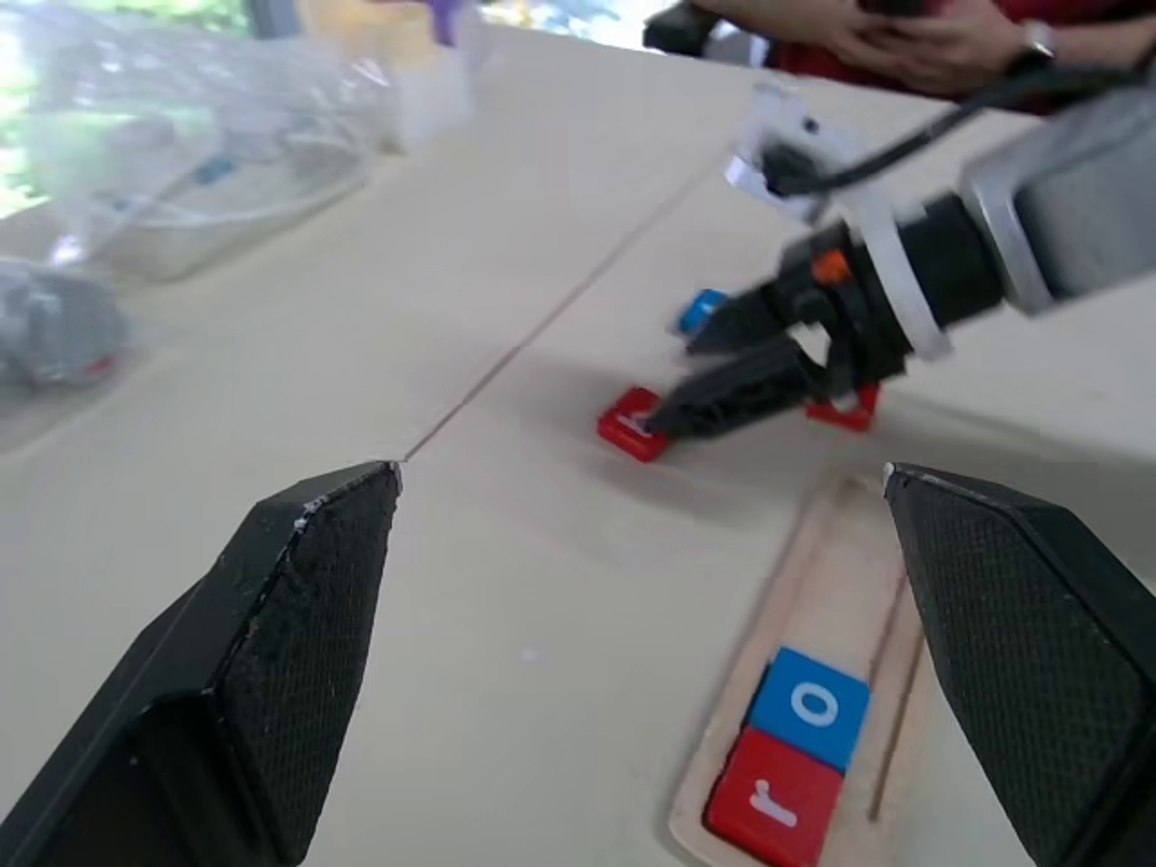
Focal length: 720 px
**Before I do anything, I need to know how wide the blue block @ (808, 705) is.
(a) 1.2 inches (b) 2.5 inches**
a

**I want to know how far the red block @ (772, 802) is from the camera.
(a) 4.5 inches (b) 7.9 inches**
b

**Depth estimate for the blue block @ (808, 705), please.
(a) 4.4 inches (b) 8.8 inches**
b

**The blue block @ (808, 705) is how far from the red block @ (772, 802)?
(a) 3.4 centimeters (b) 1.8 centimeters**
a

